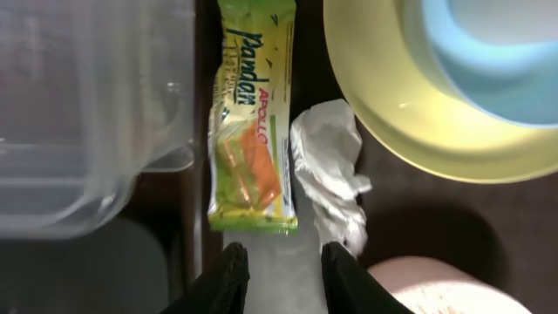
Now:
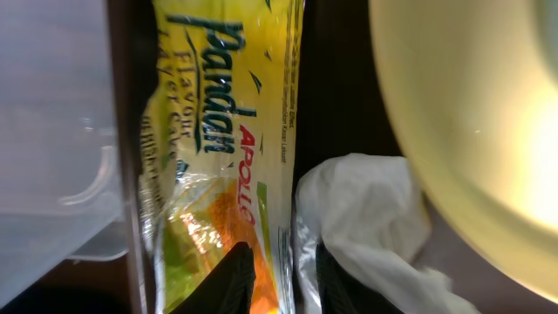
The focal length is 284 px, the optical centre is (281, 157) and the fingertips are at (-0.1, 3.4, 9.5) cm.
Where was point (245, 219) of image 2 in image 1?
[261, 141]
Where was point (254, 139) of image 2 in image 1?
[267, 93]
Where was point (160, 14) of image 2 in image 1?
[224, 28]
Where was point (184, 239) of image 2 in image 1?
[224, 156]
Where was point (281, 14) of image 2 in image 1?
[283, 28]
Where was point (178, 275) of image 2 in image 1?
[222, 174]
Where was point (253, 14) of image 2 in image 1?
[268, 29]
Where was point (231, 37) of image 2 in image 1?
[255, 41]
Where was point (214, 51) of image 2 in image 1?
[246, 48]
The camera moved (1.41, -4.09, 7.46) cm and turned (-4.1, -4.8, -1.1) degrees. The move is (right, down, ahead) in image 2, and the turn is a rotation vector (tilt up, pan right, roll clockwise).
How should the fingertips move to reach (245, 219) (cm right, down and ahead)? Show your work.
Same point in image 1: (261, 141)
Lens distortion: small
Without the rotation = (261, 141) rotated by (4.1, 4.8, 1.1) degrees = (285, 120)
Parallax in y = 120 - 219 = -99 px
Pixels from centre = 120 - 157 = -37 px
Depth = (focal length * move down - pixels from centre * move ahead) / parallax = (284 * (-4.09) - (-37) * 7.46) / (-99) = (-1161.56 - (-276.02)) / (-99) = -885.54 / (-99) = 8.9 cm
Right of the camera = (x - centre x) * depth / focal length = (245 - 281) * 8.9 / 284 = -1.1 cm
Down from the camera = (y - centre y) * depth / focal length = (219 - 157) * 8.9 / 284 = 1.9 cm
Offset = (right, down, depth) - fingertips = (-1.1, 1.9, 8.9) - (-0.1, 3.4, 9.5) = (-1.0, -1.5, -0.6) cm
If I closed now, would that point be between the fingertips? maybe
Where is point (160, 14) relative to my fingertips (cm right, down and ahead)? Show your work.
Same point in image 1: (224, 28)
Lens distortion: small
Without the rotation = (224, 28) rotated by (4.1, 4.8, 1.1) degrees = (250, 4)
Parallax in x = 250 - 160 = 90 px
Pixels from centre = 250 - 281 = -31 px
Depth = (focal length * move right - pixels from centre * move ahead) / parallax = (284 * 1.41 - (-31) * 7.46) / 90 = (400.44 - (-231.26)) / 90 = 631.7 / 90 = 7.0 cm
Right of the camera = (x - centre x) * depth / focal length = (160 - 281) * 7.0 / 284 = -3.0 cm
Down from the camera = (y - centre y) * depth / focal length = (14 - 157) * 7.0 / 284 = -3.5 cm
Offset = (right, down, depth) - fingertips = (-3.0, -3.5, 7.0) - (-0.1, 3.4, 9.5) = (-2.9, -6.9, -2.5) cm
If I closed now, would that point be between the fingertips? no
